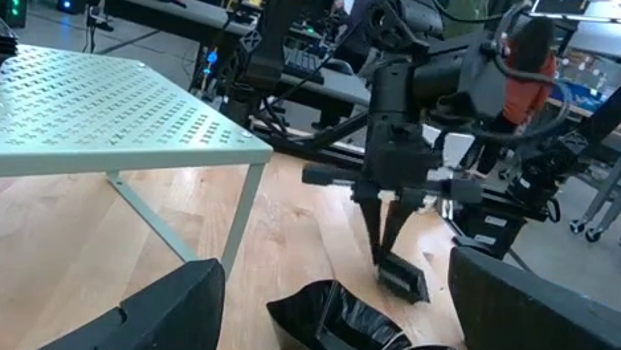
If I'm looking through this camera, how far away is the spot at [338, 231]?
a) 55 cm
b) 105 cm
a
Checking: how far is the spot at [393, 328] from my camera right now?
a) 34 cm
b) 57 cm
a
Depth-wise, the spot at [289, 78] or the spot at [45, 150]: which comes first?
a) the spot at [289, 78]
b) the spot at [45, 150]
b
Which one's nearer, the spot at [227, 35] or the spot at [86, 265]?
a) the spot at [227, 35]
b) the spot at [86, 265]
b
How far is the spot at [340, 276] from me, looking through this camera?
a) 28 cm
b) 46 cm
b
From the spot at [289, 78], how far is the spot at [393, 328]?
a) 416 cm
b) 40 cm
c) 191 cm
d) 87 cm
d
